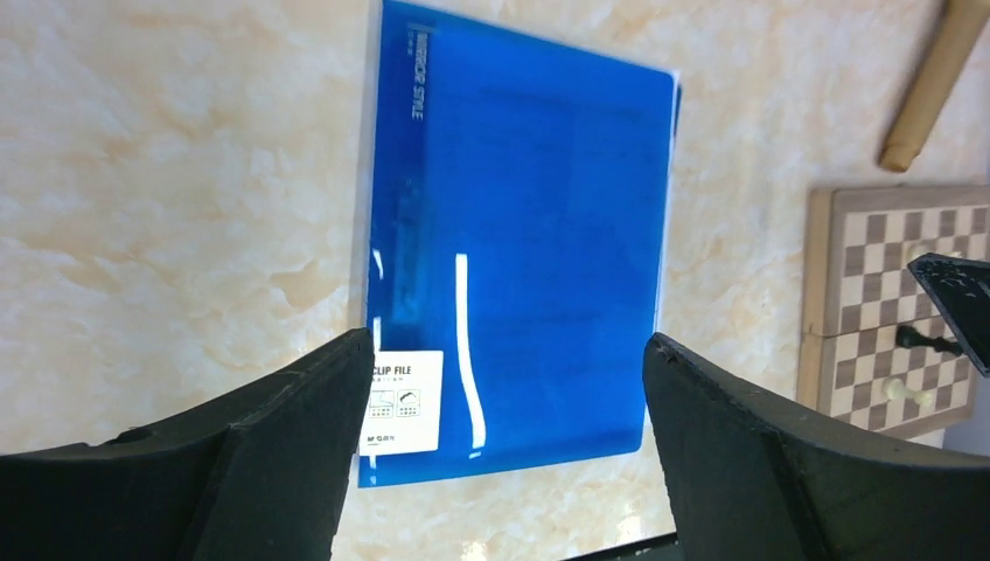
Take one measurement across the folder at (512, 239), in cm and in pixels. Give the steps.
True span: about 32.9 cm
Edge pixels: (496, 471), (528, 35)
Span in pixels = sqrt((528 - 496)^2 + (471 - 35)^2) = 437 px
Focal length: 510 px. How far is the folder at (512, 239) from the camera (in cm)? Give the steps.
Distance = focal length * true span / span in pixels = 510 * 32.9 / 437 = 38.4 cm
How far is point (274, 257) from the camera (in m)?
0.32
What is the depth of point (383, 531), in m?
0.37
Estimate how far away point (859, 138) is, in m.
0.51
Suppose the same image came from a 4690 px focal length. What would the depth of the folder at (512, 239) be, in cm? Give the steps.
Distance = focal length * true span / span in pixels = 4690 * 32.9 / 437 = 353.1 cm
